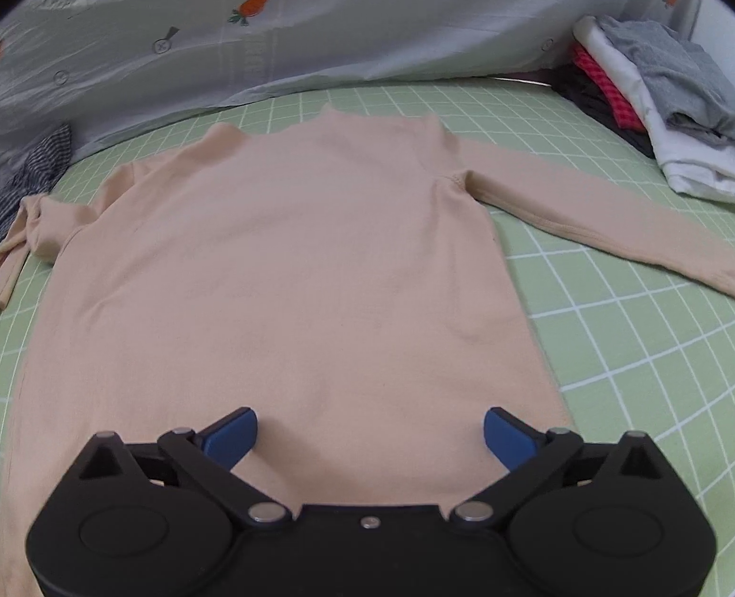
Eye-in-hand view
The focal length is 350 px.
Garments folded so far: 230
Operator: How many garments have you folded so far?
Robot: I have folded 230 garments so far.
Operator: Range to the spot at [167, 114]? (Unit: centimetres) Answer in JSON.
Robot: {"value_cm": 42.6}
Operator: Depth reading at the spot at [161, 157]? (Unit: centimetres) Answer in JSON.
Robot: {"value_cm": 33.2}
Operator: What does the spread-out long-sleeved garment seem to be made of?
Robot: Soft knit fabric
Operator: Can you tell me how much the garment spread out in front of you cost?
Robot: I can't tell its price from what I see.
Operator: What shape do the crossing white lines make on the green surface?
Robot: They form a grid of four-sided boxes.
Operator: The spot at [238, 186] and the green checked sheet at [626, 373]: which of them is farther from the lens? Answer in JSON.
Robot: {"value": "spot at [238, 186]"}
